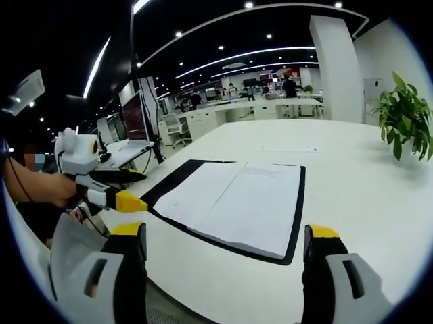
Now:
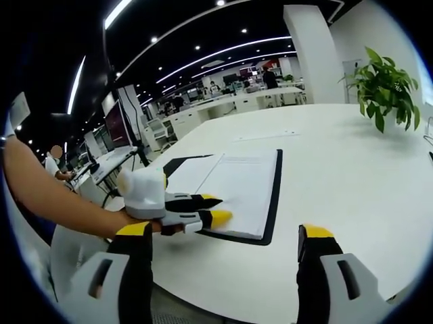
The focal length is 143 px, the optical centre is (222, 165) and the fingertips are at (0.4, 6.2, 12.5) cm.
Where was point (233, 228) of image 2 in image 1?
[254, 245]
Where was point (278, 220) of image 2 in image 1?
[299, 241]
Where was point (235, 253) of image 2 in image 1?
[254, 270]
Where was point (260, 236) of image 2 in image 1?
[282, 256]
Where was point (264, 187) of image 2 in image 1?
[288, 206]
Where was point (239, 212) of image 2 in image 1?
[261, 229]
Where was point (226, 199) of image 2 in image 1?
[248, 213]
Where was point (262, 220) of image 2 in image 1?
[285, 240]
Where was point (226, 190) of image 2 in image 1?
[249, 203]
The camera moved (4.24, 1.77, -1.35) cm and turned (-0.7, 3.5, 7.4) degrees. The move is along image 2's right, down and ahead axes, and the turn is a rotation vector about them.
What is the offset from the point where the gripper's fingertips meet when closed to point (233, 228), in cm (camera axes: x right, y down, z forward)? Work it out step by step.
Match in image 1: (254, 245)
Lens distortion: too large to triangulate
Depth by eye ≈ 23.1 cm
Right of the camera ≈ 2.0 cm
Down from the camera ≈ 11.0 cm
Offset = (right, down, depth) - fingertips = (2.0, 11.0, 23.1) - (0.4, 6.2, 12.5) = (1.6, 4.8, 10.6) cm
If I closed now, would that point be between the fingertips? no
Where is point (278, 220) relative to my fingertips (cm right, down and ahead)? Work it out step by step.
Match in image 1: (299, 241)
Lens distortion: too large to triangulate
Depth by eye ≈ 22.8 cm
Right of the camera ≈ 10.0 cm
Down from the camera ≈ 9.8 cm
Offset = (right, down, depth) - fingertips = (10.0, 9.8, 22.8) - (0.4, 6.2, 12.5) = (9.6, 3.6, 10.3) cm
If I closed now, would that point be between the fingertips? no
